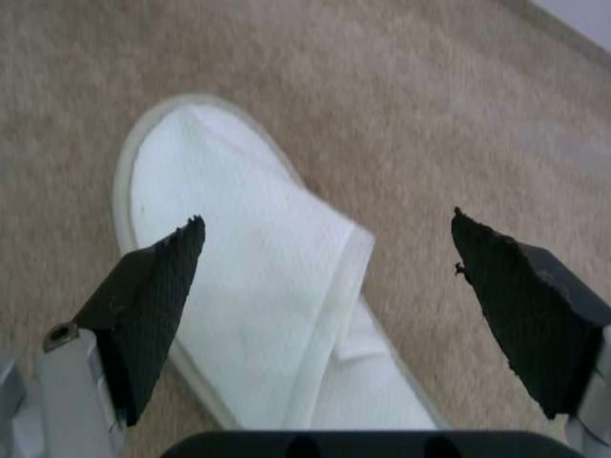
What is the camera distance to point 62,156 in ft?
0.573

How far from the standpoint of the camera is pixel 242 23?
273 millimetres

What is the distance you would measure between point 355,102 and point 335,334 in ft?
0.622

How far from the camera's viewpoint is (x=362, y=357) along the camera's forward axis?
17.9 cm

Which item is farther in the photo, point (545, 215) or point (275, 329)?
point (545, 215)

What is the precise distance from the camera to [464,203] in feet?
0.987

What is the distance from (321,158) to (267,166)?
84 mm

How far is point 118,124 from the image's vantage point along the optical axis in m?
0.195

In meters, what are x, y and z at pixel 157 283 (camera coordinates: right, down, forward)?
(-0.044, 0.012, 0.089)

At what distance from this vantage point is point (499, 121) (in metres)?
0.383

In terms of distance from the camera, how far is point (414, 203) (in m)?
0.274

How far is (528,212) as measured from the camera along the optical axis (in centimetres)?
33.6

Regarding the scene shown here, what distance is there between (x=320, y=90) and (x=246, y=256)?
0.167 m

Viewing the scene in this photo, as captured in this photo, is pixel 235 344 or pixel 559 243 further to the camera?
pixel 559 243

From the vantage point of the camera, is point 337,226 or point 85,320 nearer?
point 85,320

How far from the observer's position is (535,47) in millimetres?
512

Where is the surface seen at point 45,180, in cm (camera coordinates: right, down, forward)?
(-14.3, -2.0, 16.7)

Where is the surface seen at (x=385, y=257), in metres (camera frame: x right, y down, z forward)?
(0.060, 0.016, 0.239)

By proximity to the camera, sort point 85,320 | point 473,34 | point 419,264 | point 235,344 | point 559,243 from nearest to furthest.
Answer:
point 85,320
point 235,344
point 419,264
point 559,243
point 473,34

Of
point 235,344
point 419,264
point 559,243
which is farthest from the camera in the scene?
point 559,243

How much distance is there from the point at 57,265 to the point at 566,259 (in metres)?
0.438

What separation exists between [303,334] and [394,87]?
0.802 feet

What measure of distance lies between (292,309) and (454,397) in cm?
13.9
